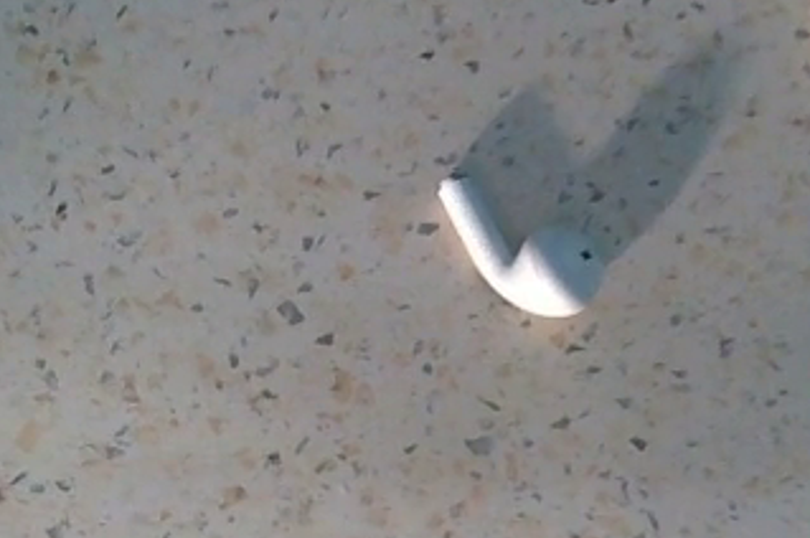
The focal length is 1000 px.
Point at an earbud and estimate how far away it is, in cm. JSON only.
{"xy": [554, 275], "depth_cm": 16.5}
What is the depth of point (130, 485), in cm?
16.9
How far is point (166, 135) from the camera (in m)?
0.18
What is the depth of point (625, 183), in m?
0.18
